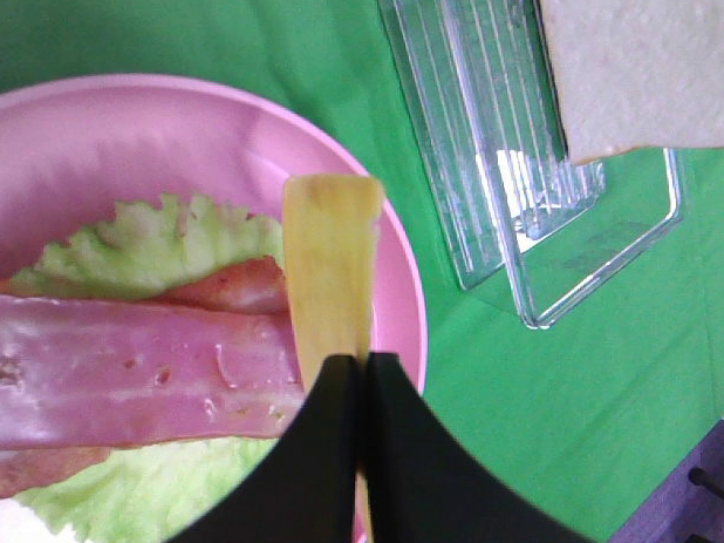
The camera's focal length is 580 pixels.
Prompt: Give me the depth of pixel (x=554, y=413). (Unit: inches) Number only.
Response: 14.1

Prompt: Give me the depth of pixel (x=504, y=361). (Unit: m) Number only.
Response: 0.324

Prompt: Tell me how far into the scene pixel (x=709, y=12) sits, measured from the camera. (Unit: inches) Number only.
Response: 9.7

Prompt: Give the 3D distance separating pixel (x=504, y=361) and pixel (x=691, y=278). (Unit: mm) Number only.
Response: 203

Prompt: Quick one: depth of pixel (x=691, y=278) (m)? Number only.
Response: 0.434

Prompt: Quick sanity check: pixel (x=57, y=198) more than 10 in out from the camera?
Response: Nope.

